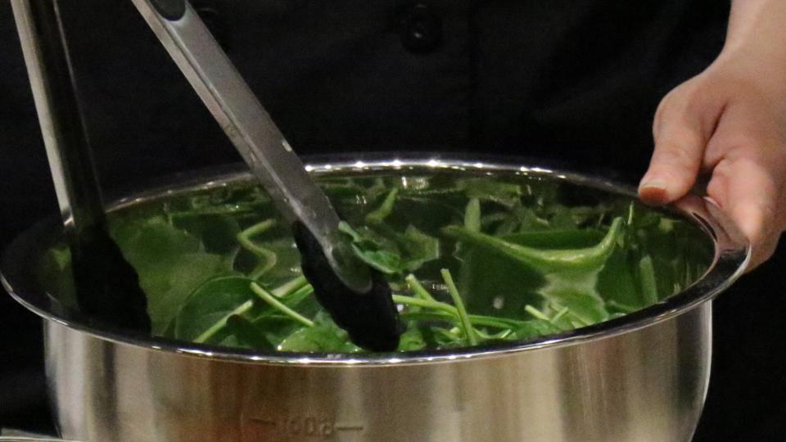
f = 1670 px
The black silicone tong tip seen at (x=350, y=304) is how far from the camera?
Roughly 769 millimeters.
